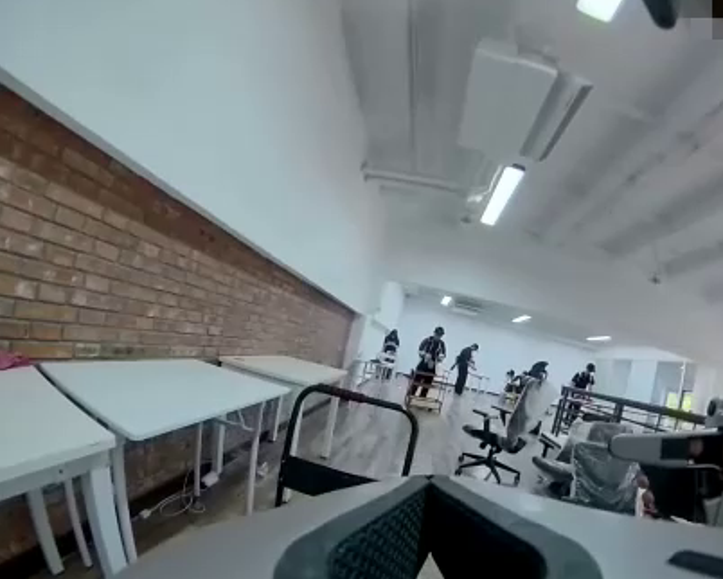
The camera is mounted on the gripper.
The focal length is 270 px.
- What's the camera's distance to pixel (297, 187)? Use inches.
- Depth: 72 inches.
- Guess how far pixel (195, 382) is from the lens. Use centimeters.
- Pixel (195, 382) sits about 97 centimeters away.
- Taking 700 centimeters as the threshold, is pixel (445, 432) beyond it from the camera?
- no
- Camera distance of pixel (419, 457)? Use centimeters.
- Roughly 227 centimeters from the viewpoint.
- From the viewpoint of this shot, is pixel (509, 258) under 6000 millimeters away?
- yes
